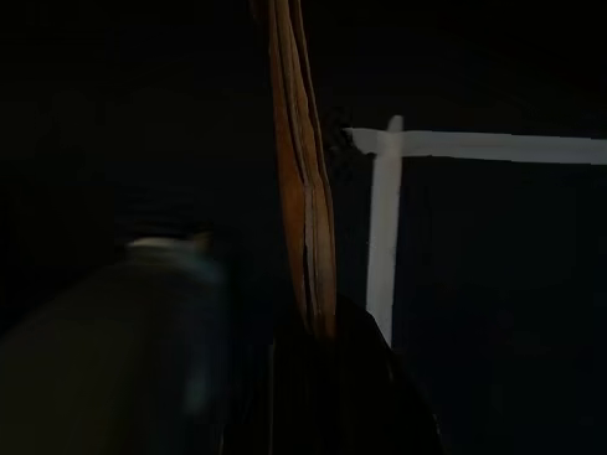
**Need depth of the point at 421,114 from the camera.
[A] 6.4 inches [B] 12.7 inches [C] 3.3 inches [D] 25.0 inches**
D

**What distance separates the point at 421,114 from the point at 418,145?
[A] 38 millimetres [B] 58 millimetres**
A

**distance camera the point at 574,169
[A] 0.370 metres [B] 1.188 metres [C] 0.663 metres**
C

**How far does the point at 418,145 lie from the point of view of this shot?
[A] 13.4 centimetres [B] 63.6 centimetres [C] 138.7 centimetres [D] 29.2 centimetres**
B

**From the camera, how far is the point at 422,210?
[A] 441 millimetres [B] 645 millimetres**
B

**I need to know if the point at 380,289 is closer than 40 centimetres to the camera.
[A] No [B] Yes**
A

